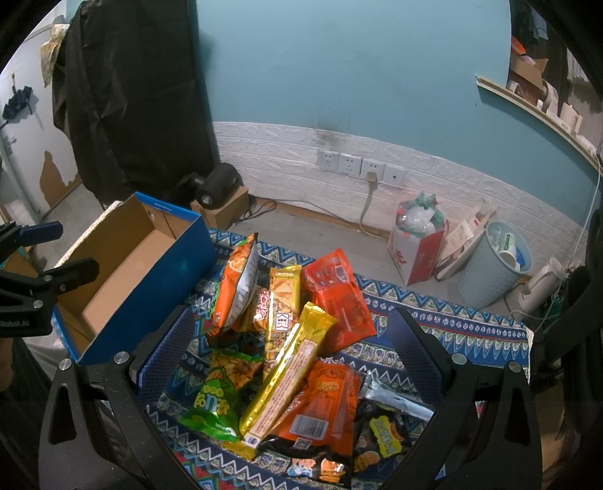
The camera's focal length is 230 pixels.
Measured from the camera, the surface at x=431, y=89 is 503mm away.
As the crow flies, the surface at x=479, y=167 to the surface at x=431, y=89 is 313mm.
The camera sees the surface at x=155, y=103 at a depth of 630mm.
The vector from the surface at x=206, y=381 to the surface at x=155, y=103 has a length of 881mm.
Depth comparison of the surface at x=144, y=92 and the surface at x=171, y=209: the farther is the surface at x=144, y=92.
